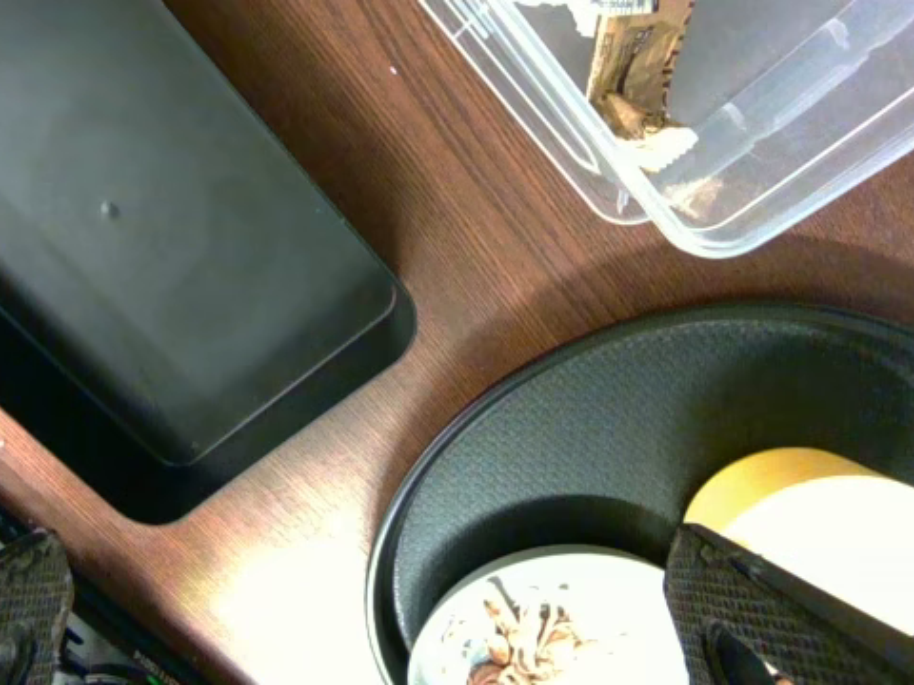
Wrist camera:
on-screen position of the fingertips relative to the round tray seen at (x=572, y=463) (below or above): below
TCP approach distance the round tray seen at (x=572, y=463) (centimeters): 20.1
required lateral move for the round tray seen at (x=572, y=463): right
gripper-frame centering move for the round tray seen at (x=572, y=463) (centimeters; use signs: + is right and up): 10.8, -13.3
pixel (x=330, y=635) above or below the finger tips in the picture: below
